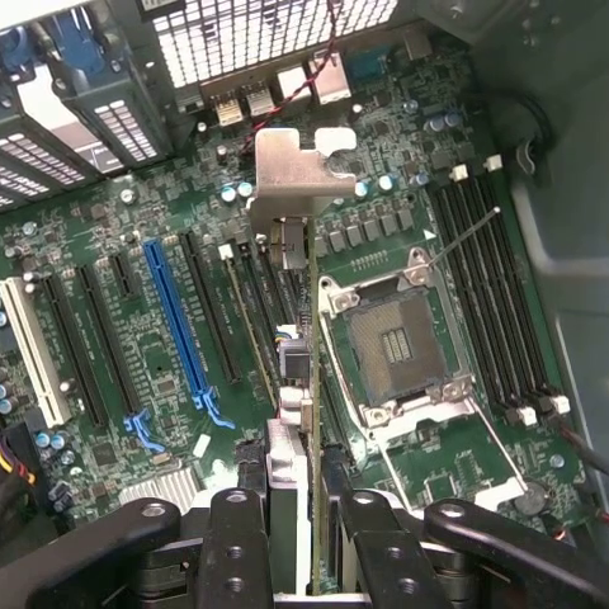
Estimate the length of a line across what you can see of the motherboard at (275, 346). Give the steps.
True size ~ 30.6 cm
Edges: (27, 422), (528, 269)
Apparent size = sqrt((528 - 27)**2 + (422 - 269)**2) = 524 px
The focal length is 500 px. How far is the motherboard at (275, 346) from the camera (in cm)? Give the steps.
Distance = focal length * true size / apparent size = 500 * 30.6 / 524 = 29.2 cm
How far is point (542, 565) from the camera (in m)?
0.085
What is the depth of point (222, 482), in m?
0.293
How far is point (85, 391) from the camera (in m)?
0.286
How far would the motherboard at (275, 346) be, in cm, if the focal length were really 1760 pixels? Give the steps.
Distance = focal length * true size / apparent size = 1760 * 30.6 / 524 = 102.8 cm
